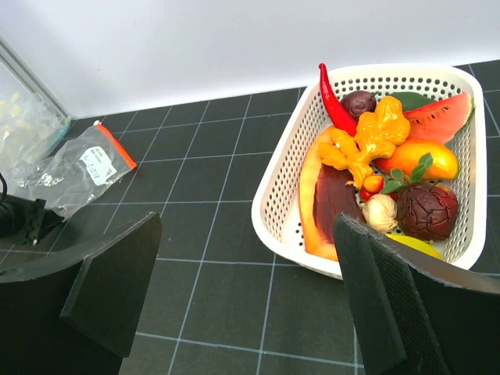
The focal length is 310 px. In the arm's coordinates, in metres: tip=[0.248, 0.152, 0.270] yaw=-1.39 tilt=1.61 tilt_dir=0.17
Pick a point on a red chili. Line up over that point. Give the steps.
Red chili: at (341, 117)
Where the gripper would land: (320, 355)
Gap right in the image ≈ 0.086 m
Gap up in the image ≈ 0.307 m
Image right, in the arm's axes = (cos(yaw), sin(yaw)) = (cos(-1.39), sin(-1.39)) = (0.180, -0.984)
Image up, in the arm's axes = (-sin(yaw), cos(yaw)) = (0.984, 0.180)
Move = gap right · image right + gap up · image up = 0.086 · (0.180, -0.984) + 0.307 · (0.984, 0.180) = (0.318, -0.029) m
Target = tip + move = (0.248, 0.152) + (0.318, -0.029) = (0.566, 0.123) m
Distance to move = √(0.318² + (-0.029)²) = 0.319 m
Lined up before moving (within 0.02 m)? 0.319 ≥ 0.02, so no
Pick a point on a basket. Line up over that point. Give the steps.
Basket: at (275, 207)
Where the gripper would land: (320, 355)
Gap right in the image ≈ -0.028 m
Gap up in the image ≈ 0.168 m
Image right, in the arm's axes = (cos(yaw), sin(yaw)) = (cos(-1.39), sin(-1.39)) = (0.180, -0.984)
Image up, in the arm's axes = (-sin(yaw), cos(yaw)) = (0.984, 0.180)
Move = gap right · image right + gap up · image up = -0.028 · (0.180, -0.984) + 0.168 · (0.984, 0.180) = (0.160, 0.058) m
Target = tip + move = (0.248, 0.152) + (0.160, 0.058) = (0.408, 0.210) m
Distance to move = √(0.160² + 0.058²) = 0.170 m
Lined up before moving (within 0.02 m)? 0.170 ≥ 0.02, so no
